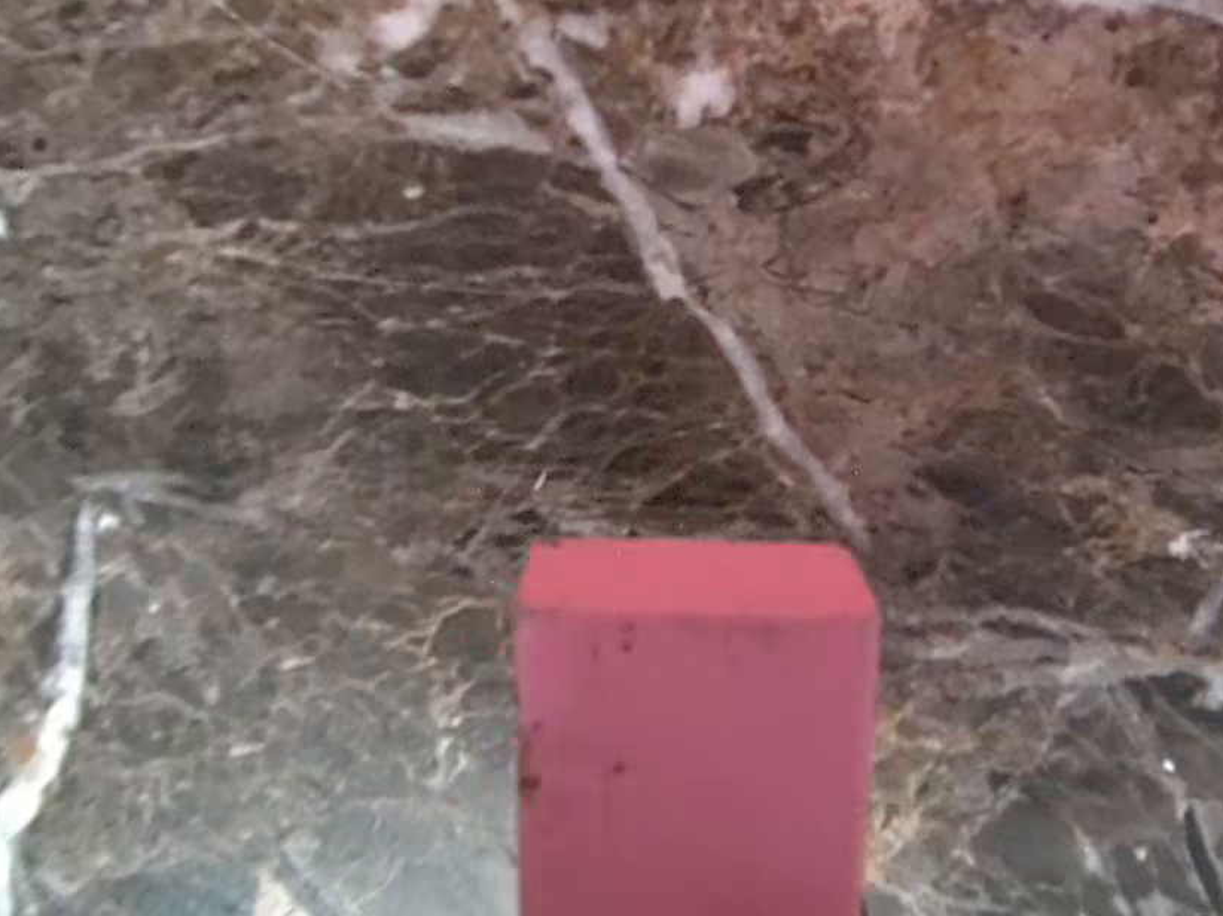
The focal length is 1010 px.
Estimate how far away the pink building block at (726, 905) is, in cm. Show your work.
Real size ≈ 2.9 cm
Endpoints: (518, 905), (863, 905)
Size in pixels = 863 − 518 = 345 px
Depth = focal length × real size / size in pixels = 1010 × 2.9 / 345 = 8.5 cm
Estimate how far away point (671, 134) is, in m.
0.140
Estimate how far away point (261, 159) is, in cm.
13.8
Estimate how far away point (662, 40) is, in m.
0.140
